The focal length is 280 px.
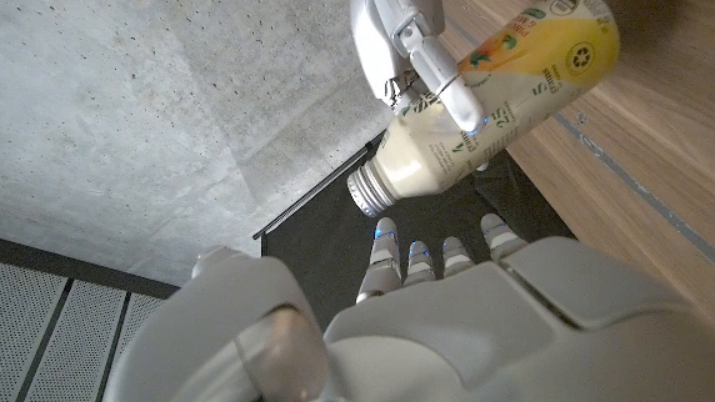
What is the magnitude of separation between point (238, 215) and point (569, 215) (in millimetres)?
1135

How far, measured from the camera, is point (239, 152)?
992 mm

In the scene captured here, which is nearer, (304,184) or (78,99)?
(78,99)

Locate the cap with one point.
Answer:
(370,192)

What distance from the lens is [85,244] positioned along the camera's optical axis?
111.8cm

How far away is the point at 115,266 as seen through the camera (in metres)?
1.243

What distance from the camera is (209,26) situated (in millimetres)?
733

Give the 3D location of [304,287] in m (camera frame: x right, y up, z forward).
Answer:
(-0.165, -0.252, 0.867)

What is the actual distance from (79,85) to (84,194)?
0.384 m

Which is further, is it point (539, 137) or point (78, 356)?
point (78, 356)

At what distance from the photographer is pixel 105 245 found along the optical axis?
3.759 ft

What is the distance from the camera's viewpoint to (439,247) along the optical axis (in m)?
0.662

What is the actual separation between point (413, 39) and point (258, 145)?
2.963 ft

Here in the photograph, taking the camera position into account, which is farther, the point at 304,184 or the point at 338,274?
the point at 304,184

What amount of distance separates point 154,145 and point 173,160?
0.213 feet

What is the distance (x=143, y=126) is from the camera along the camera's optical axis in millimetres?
864

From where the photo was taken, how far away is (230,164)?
1.016 meters

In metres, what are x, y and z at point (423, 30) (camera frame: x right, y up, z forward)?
(0.041, 0.096, 0.176)
